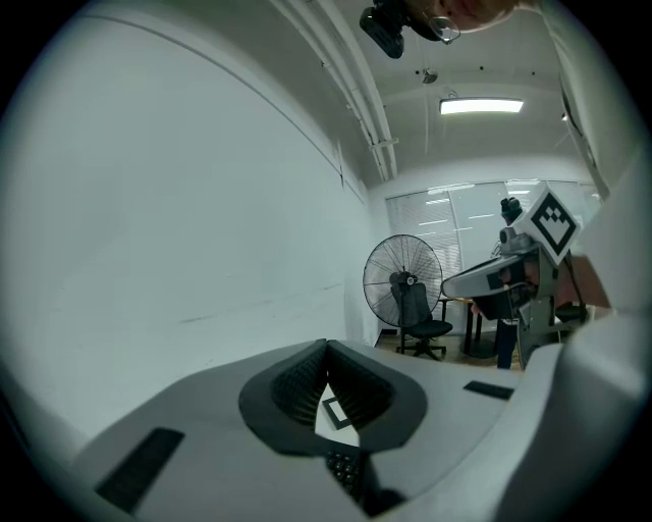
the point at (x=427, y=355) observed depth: 5 ft
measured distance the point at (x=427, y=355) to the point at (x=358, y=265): 5 ft
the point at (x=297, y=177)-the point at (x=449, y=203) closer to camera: The point at (x=297, y=177)
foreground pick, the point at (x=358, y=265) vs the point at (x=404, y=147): The point at (x=358, y=265)
